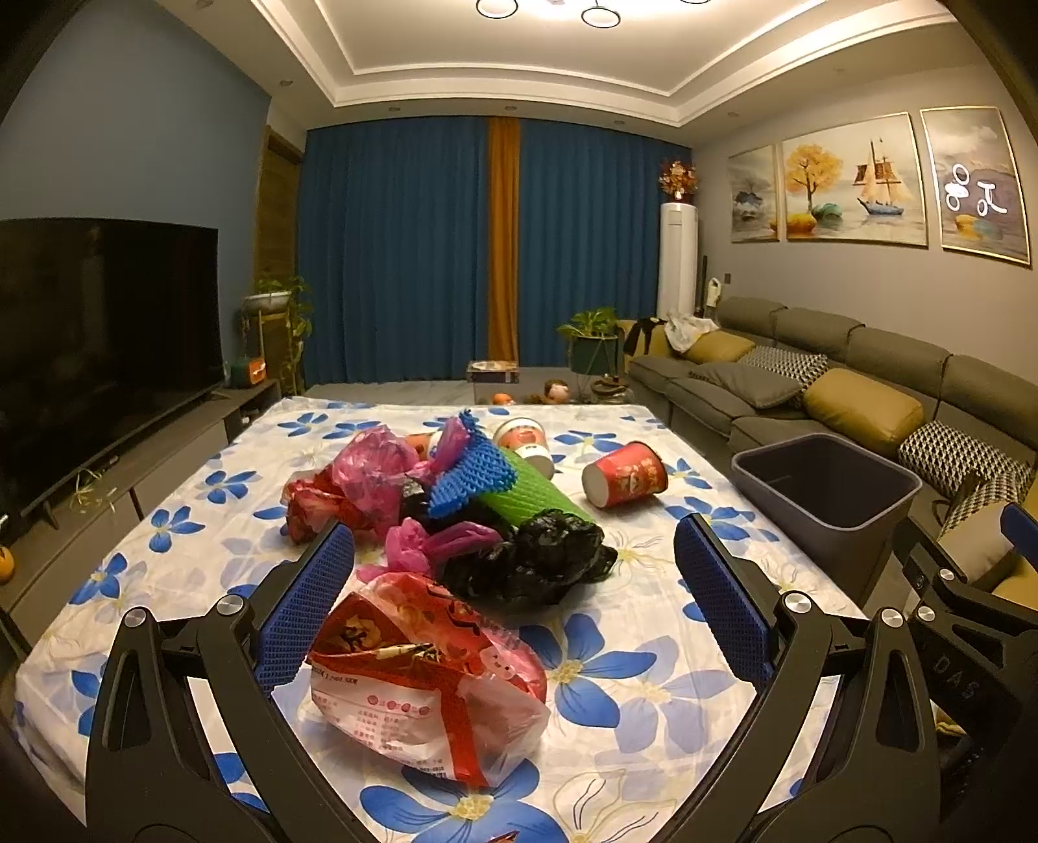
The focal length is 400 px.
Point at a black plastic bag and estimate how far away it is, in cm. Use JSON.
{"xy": [532, 558], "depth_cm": 27.6}
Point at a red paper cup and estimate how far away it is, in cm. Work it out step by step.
Location: (623, 484)
Edges: (612, 451), (634, 501)
Apparent size = √((634 − 612)² + (501 − 451)²) = 55 px
Real size ≈ 6.4 cm
Depth = focal length × real size / apparent size = 400 × 6.4 / 55 = 46.5 cm
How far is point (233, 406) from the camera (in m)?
1.540
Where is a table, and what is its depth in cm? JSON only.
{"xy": [649, 701], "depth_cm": 20.0}
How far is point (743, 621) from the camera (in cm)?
6.8
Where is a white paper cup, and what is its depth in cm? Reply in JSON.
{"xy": [526, 441], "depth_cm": 48.1}
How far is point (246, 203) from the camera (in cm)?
192.9
